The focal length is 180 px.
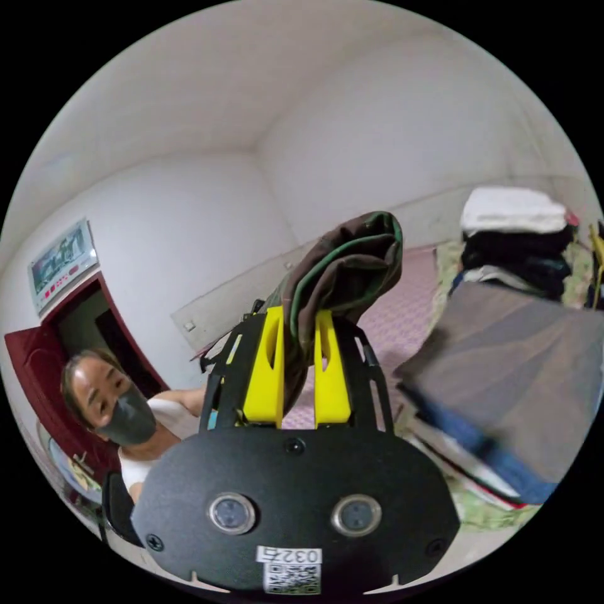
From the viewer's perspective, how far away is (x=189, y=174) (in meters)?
1.527

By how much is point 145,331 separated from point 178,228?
1.118m

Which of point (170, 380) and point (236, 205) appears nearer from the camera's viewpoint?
point (170, 380)

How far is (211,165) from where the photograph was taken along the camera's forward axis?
1.690 metres

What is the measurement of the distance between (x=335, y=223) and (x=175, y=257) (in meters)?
1.842

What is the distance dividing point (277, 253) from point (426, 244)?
1.803 meters

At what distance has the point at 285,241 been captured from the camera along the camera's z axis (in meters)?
2.407

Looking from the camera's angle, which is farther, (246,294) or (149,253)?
(246,294)

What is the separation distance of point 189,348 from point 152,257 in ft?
3.317

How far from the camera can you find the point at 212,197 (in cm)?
174.8

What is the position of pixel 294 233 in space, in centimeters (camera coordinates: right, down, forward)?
(-9.4, -111.3, 247.6)

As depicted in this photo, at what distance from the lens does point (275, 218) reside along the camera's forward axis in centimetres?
230.9

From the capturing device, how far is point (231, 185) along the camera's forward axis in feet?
6.218

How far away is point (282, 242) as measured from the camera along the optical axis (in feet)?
7.796

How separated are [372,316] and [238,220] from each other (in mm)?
1944

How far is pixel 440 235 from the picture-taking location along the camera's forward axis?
1257 millimetres

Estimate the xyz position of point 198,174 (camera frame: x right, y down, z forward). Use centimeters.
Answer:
(-127.0, -167.1, 160.1)

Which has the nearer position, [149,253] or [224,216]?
[149,253]

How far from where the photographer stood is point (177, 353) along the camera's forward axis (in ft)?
4.940

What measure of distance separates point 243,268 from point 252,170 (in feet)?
5.037

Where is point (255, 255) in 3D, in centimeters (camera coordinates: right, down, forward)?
(-56.2, -66.9, 211.9)
